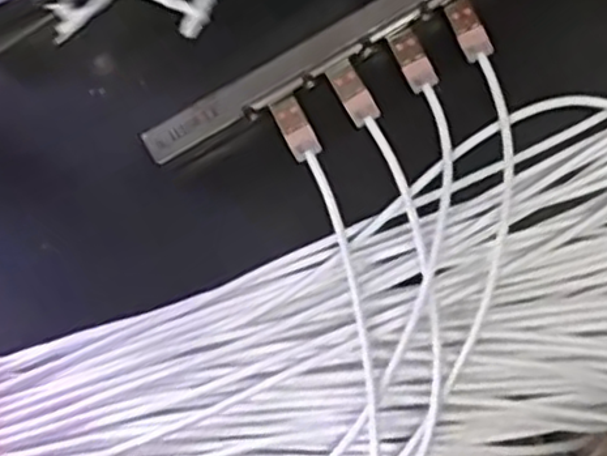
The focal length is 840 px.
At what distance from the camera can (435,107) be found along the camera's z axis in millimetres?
348

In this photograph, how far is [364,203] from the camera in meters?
0.344

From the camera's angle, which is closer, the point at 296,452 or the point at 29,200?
the point at 296,452

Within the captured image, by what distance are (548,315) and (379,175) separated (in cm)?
8.9

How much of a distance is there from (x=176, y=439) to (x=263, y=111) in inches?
5.38

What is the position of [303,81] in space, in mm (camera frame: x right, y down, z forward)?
(0, -62, 355)

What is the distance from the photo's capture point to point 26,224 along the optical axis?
0.382 metres

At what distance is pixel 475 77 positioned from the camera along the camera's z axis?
346 mm

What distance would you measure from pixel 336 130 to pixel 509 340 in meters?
0.112

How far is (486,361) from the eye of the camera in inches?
12.73

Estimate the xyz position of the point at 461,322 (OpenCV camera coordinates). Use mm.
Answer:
(62, 37, 329)

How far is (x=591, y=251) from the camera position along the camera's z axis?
0.337 m

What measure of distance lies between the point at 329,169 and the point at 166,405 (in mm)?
115

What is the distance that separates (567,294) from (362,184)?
0.095 meters

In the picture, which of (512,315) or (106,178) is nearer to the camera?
(512,315)

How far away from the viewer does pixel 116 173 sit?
1.247 ft

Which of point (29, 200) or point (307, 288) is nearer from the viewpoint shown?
point (307, 288)

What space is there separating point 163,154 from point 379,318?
0.112m

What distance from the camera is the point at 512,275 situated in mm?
332

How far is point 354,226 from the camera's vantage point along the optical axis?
345mm

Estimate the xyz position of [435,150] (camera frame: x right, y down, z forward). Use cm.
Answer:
(5.4, -3.2, 34.3)
